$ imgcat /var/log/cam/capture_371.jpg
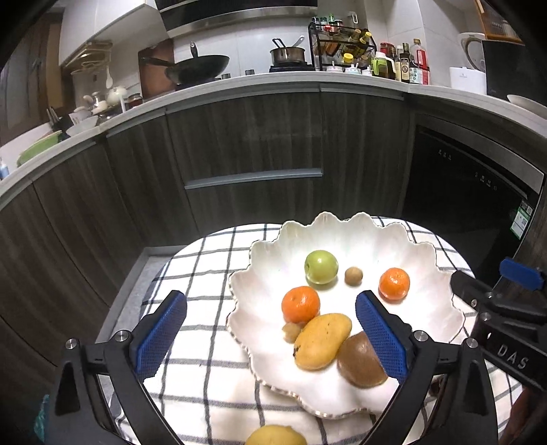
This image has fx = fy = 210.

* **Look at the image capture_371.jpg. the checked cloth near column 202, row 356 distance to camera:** 8.8 in
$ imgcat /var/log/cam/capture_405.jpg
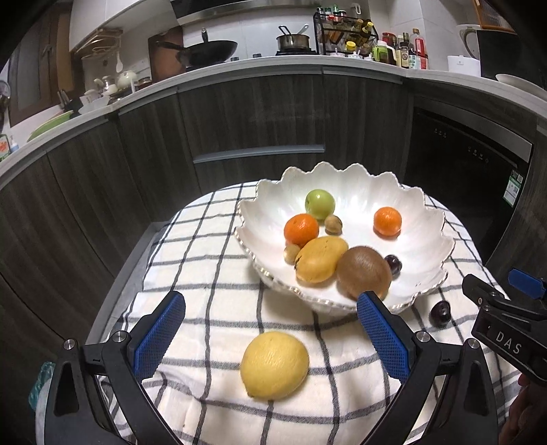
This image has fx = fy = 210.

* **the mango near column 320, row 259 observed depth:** 8.8 in
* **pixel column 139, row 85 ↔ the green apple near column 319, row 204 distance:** 57.1 in
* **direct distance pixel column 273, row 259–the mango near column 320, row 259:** 2.6 in
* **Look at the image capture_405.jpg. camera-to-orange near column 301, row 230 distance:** 10.4 in
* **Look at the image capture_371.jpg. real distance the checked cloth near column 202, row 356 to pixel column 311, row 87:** 31.9 in
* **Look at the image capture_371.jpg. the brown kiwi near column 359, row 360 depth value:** 6.3 in
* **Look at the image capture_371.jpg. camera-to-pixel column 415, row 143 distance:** 25.8 in
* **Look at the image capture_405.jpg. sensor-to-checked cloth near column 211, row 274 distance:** 10.8 in
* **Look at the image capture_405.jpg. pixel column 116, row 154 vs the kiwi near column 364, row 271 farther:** pixel column 116, row 154
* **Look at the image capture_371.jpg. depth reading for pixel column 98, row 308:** 25.2 in
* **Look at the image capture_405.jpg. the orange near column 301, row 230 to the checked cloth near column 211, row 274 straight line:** 5.2 in
